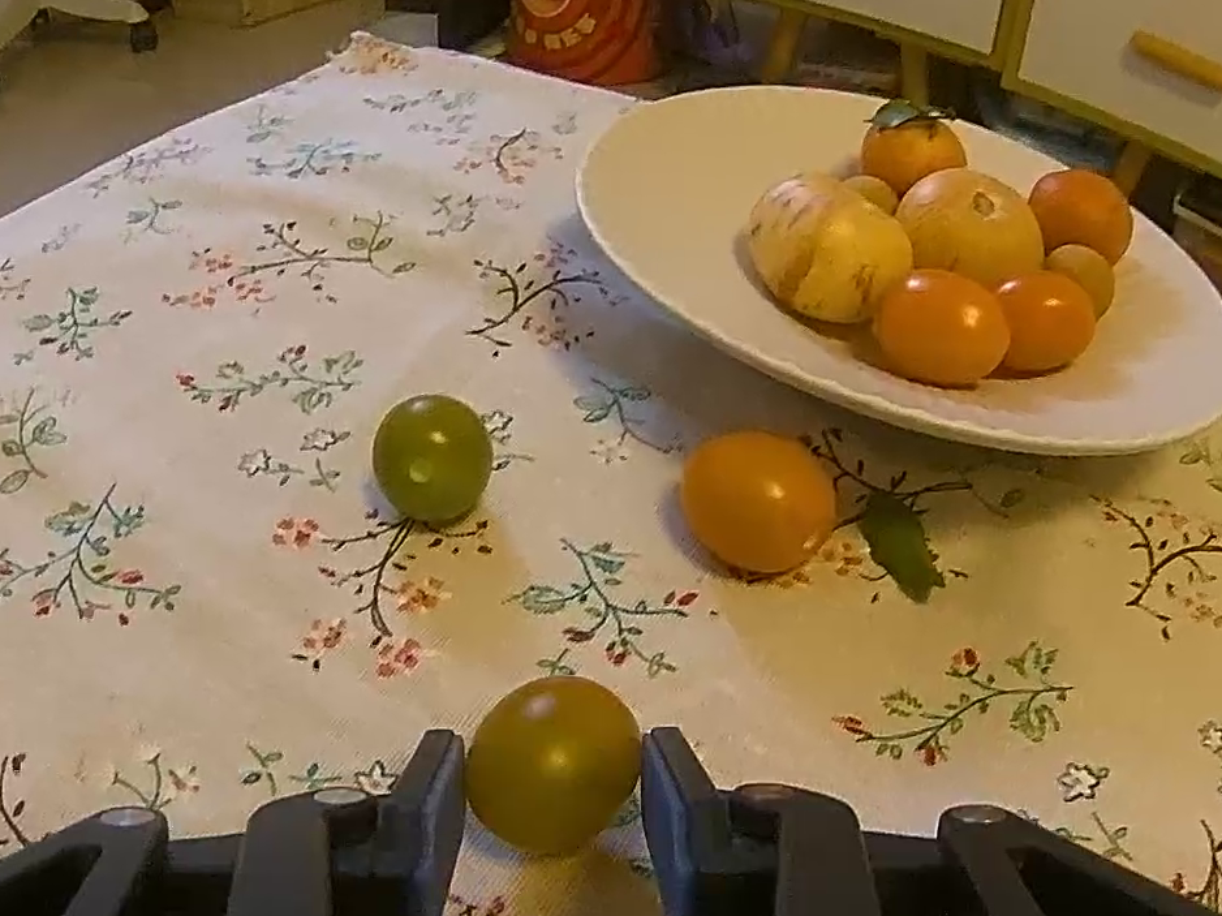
A grasp on the green fruit at [431, 451] requires a jaw opening of about 0.03 m.
The distance of the green leaf at [895, 533] from the green fruit at [431, 451] is about 0.11 m.
From the image, the width of the yellow-green tomato at [555, 751] is estimated at 0.03 m.
